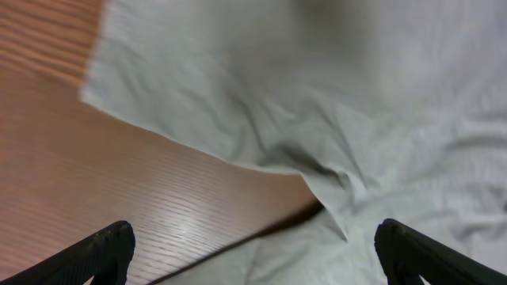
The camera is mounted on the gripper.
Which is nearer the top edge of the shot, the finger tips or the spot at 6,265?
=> the finger tips
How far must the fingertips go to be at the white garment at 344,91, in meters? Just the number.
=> 0.208
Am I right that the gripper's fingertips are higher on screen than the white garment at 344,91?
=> no
